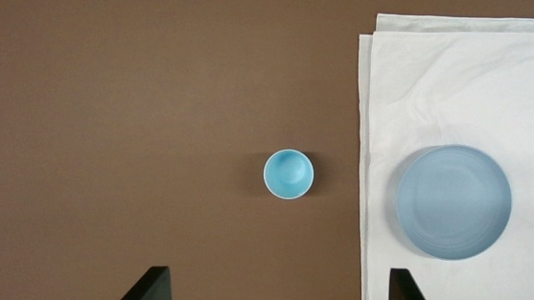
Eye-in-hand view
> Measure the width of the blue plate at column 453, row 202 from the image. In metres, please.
0.212
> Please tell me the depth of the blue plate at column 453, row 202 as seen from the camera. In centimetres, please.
64.2
